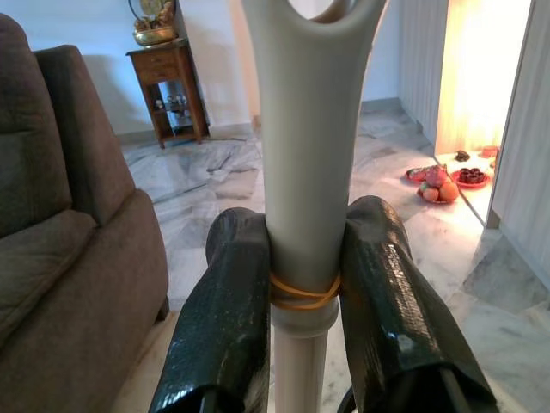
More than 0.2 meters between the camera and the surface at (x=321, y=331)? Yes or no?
No.
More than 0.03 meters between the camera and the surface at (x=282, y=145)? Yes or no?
Yes.
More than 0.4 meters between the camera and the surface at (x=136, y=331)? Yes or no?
Yes.
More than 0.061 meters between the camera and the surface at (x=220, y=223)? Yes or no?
Yes.
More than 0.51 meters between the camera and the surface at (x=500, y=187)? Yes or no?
Yes.
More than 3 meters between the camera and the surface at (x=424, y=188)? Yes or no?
No.
